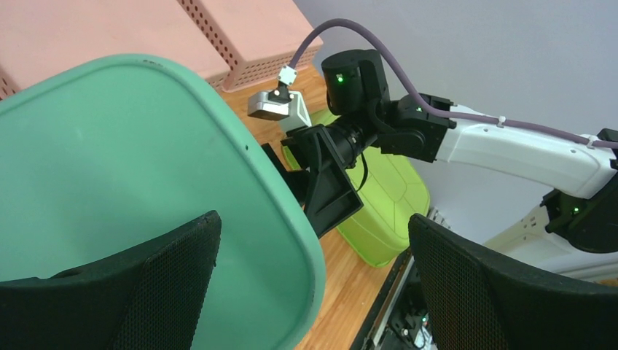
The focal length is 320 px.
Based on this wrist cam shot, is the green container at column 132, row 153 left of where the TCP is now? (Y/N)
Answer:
Y.
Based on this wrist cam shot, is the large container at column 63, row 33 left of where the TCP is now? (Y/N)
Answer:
Y.
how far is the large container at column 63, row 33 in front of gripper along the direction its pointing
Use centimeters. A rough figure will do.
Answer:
28 centimetres.
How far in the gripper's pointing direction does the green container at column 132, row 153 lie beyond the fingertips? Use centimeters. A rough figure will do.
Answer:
2 centimetres.
